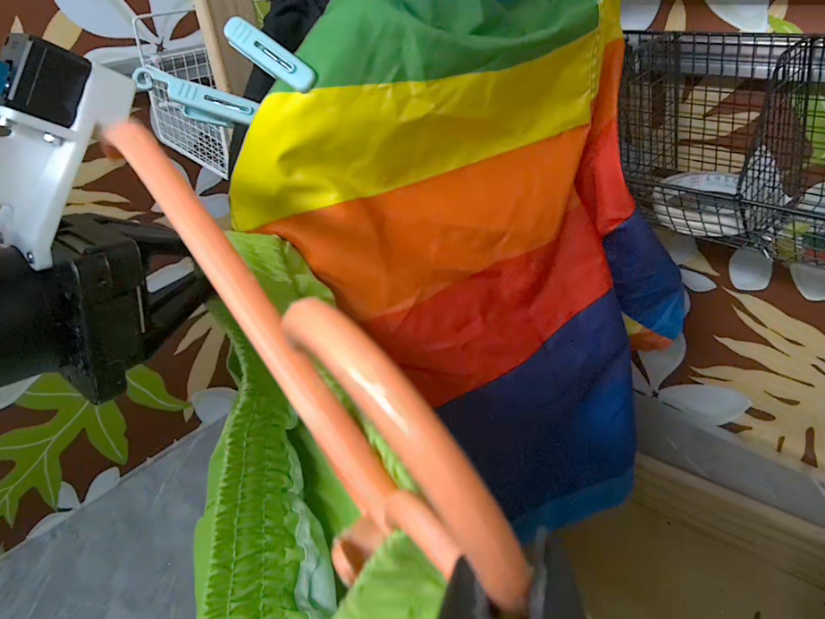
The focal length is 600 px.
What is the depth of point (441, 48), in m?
0.289
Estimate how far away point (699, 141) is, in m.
0.591
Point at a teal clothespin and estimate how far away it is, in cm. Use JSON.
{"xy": [246, 38], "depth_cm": 26.7}
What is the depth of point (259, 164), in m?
0.274
